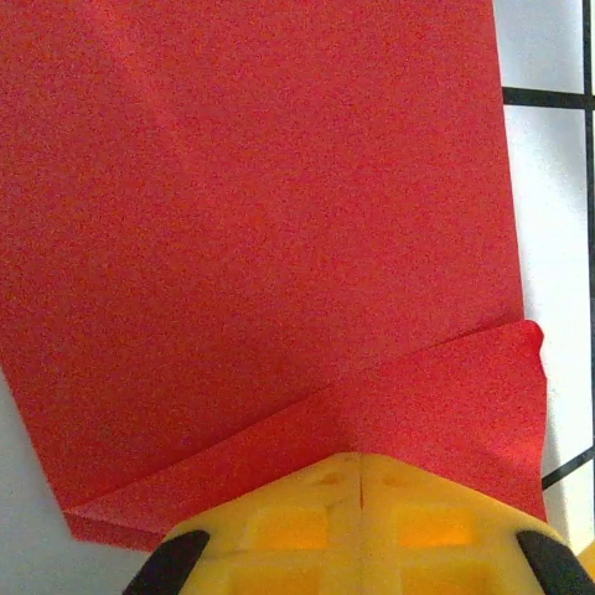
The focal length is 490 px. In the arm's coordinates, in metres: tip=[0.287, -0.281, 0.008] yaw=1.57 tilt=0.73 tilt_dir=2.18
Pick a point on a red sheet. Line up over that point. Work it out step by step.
Red sheet: pixel (227, 207)
Where the gripper would land: (350, 476)
Error right in the picture ≈ -0.024 m
Error up in the picture ≈ 0.049 m
Picture right, in the arm's axes = (cos(yaw), sin(yaw)) = (cos(1.57), sin(1.57)) = (0.001, 1.000)
Picture up, in the arm's axes = (-sin(yaw), cos(yaw)) = (-1.000, 0.001)
Move = error right · picture right + error up · picture up = -0.024 · (0.001, 1.000) + 0.049 · (-1.000, 0.001) = (-0.049, -0.024) m
Goal = tip + move = (0.287, -0.281) + (-0.049, -0.024) = (0.238, -0.305) m
Distance to move = √((-0.049)² + (-0.024)²) = 0.055 m
Already lined up (within 0.02 m)? 0.055 ≥ 0.02, so no
